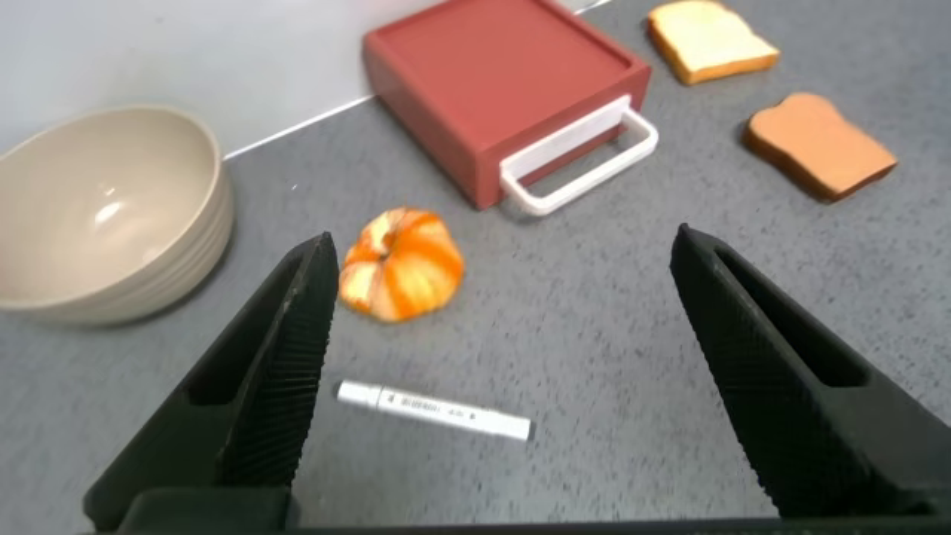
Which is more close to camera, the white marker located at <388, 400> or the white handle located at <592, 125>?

the white marker

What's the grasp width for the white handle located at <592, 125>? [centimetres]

6.0 centimeters

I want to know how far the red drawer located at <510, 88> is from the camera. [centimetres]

43.6 centimeters

